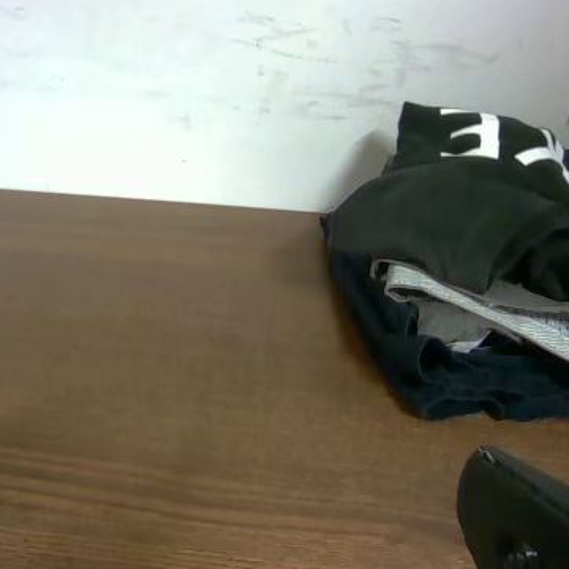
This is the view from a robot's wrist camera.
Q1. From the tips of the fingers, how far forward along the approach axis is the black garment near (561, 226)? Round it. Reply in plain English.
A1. For the fingertips to be even with the black garment near (561, 226), the arm must advance 26 cm.

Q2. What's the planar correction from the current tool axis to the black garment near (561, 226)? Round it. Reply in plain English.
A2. The sideways and vertical offset from the gripper's axis to the black garment near (561, 226) is 23 cm to the right and 4 cm down.

